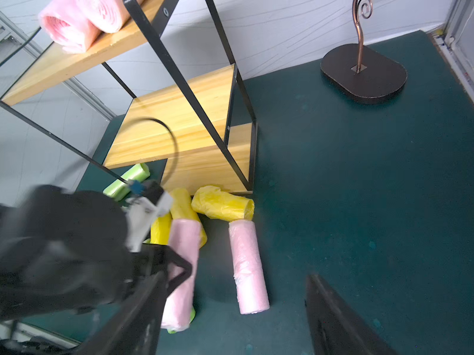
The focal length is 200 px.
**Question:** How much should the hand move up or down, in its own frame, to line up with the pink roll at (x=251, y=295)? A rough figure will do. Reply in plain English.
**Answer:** Estimate: 9 inches down.

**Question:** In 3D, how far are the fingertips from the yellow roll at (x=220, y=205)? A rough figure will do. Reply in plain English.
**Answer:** roughly 13 inches

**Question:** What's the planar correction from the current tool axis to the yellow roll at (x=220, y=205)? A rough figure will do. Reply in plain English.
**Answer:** You'd move 1 inch left and 6 inches down.

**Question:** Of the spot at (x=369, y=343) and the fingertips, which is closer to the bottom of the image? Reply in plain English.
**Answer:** The spot at (x=369, y=343) is nearer the bottom of the image than the fingertips.

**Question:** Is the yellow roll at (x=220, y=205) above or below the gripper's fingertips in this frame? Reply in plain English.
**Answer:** In the frame, the yellow roll at (x=220, y=205) is above the gripper's fingertips.

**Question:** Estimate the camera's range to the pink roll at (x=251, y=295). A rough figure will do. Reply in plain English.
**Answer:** About 13 inches.

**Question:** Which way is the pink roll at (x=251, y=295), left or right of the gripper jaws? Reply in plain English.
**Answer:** That's right.

